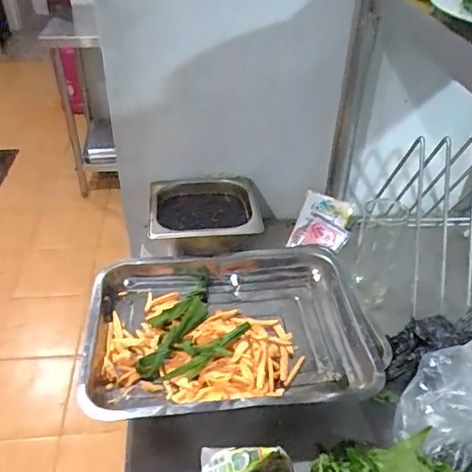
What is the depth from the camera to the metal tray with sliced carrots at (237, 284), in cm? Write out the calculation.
Opposite edges: (77, 377), (390, 347)
Actual span parallel to the image plane ≈ 41.1 cm
Span in pixels = √((390 − 77)² + (377 − 347)²) = 314 px
Focal length ≈ 490 px
Distance = focal length × actual span ÷ span in pixels = 490 × 41.1 ÷ 314 = 64.1 cm
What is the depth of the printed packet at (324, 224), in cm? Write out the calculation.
Opposite edges: (311, 190), (291, 247)
Actual span parallel to the image plane ≈ 10.2 cm
Span in pixels = √((311 − 291)² + (247 − 190)²) = 60 px
Distance = focal length × actual span ÷ span in pixels = 490 × 10.2 ÷ 60 = 83.3 cm
